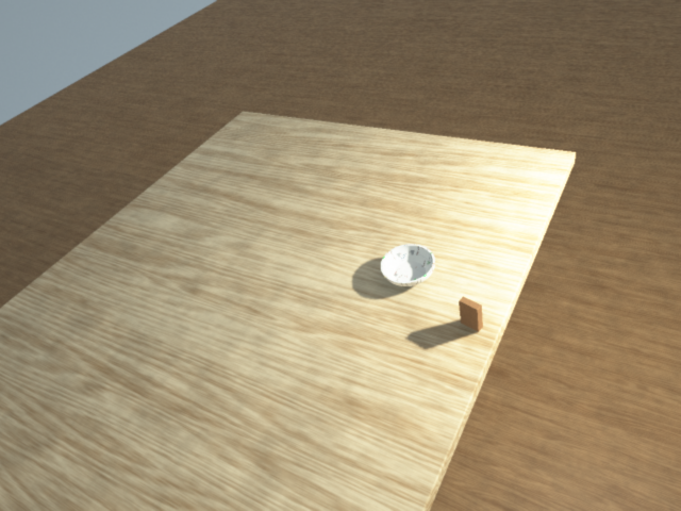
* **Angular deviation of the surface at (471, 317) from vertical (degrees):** 0°
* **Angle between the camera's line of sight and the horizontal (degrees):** 42°
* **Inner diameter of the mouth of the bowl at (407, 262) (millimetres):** 95 mm
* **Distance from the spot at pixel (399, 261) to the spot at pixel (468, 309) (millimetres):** 209 mm
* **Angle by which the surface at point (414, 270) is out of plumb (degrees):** 90°
